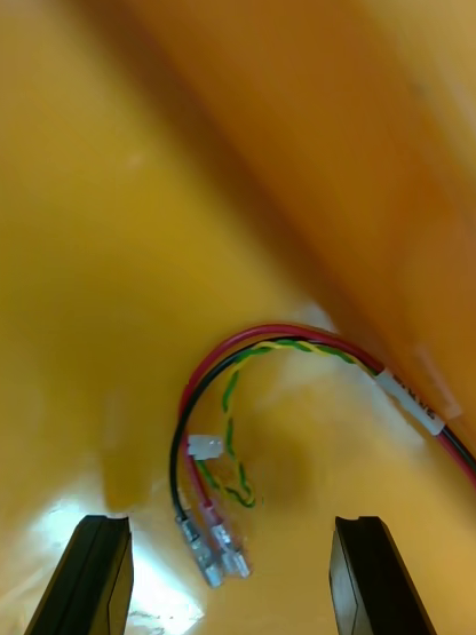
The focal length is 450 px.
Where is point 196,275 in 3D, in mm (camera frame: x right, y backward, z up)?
(-9, -99, 9)

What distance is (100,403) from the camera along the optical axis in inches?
4.12

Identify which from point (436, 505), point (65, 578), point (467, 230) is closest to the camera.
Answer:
point (65, 578)

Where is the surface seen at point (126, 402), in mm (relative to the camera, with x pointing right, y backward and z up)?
(-26, -105, -20)

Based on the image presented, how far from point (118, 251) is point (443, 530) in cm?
11.6

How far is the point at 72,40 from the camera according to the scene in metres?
0.083

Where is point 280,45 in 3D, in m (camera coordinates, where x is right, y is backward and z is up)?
(0.008, -0.088, 0.054)

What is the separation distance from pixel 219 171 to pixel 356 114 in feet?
0.102

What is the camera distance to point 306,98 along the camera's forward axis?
0.300ft

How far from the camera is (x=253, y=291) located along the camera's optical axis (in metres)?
0.101

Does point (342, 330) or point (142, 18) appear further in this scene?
point (342, 330)

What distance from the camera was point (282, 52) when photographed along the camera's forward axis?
0.088 meters

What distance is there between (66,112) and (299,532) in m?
0.115

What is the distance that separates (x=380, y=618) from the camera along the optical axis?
3.00 inches

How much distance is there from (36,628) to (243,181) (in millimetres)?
89

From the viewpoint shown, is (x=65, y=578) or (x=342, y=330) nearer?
(x=65, y=578)

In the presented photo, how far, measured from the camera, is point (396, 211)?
0.100 metres

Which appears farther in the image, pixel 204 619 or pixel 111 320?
pixel 204 619

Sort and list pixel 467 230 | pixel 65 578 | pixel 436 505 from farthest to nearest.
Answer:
pixel 436 505, pixel 467 230, pixel 65 578

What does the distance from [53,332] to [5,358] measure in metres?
0.012

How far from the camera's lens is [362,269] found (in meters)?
0.103

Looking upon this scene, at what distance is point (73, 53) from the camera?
3.30 inches

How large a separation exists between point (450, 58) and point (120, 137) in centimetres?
7.0
